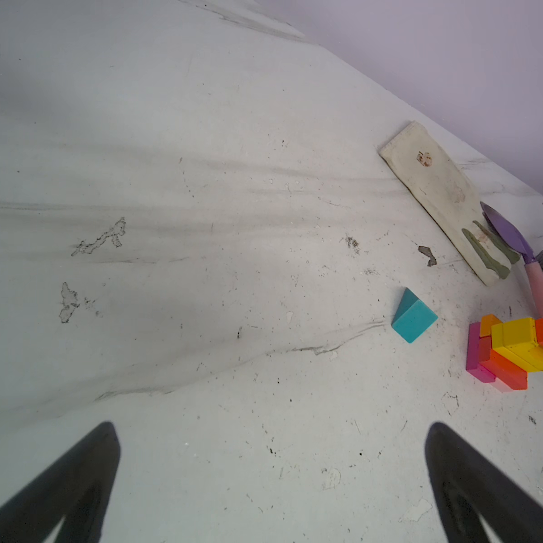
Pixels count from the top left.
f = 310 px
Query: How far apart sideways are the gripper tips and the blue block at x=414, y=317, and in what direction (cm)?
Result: 15.4 centimeters to the right
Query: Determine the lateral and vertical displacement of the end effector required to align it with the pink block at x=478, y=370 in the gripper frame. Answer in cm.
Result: 23.3 centimeters to the right, 16.5 centimeters down
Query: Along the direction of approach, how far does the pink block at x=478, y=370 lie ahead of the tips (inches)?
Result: 7.8 inches
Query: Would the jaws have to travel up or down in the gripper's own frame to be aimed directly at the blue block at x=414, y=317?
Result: down
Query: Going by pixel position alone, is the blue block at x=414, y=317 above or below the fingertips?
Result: above
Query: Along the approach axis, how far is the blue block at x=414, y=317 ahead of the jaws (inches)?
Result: 8.2 inches
